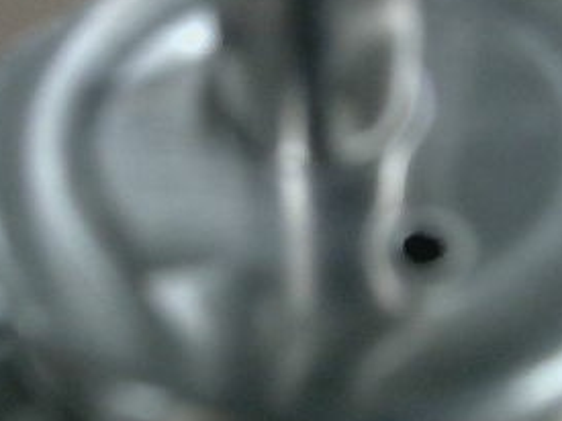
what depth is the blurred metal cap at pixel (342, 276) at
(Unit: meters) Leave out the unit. 0.135
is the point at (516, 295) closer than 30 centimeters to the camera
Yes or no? Yes
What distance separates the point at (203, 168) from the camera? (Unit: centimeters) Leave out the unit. 14.8
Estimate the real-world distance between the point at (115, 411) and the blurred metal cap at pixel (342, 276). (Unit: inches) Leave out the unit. 1.4
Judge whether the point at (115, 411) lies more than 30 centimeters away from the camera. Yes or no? No
